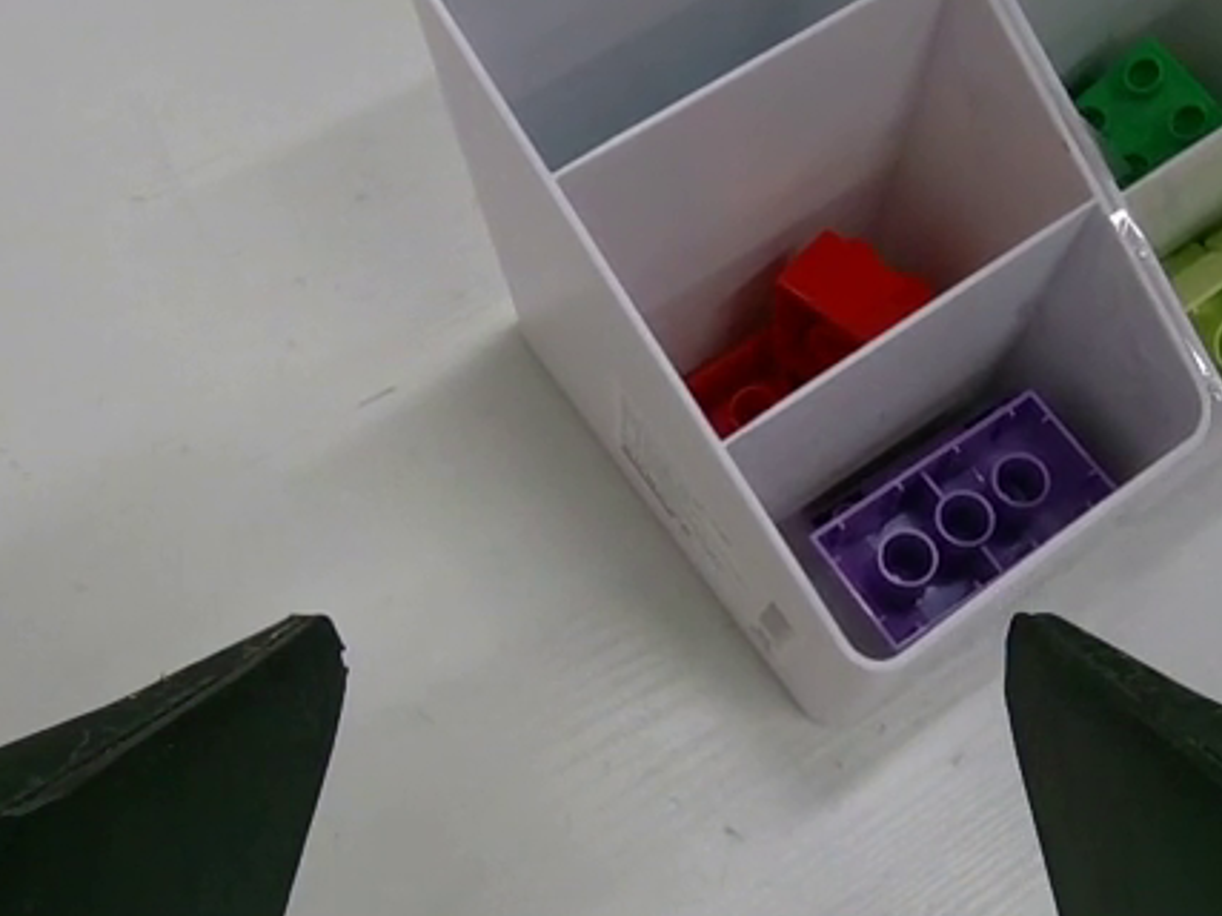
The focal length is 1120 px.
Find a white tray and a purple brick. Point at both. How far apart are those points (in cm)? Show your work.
White tray: pixel (731, 35), depth ≈ 26.4 cm
Purple brick: pixel (920, 536), depth ≈ 24.3 cm
Gap across the image ≈ 12.5 cm
Depth gap = 26.4 - 24.3 = 2.1 cm
Distance = √(gap across the image² + depth gap²) = √(12.5² + 2.1²) = 12.7 cm
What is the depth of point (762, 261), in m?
0.26
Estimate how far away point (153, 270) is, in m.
0.31
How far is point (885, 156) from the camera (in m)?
0.26
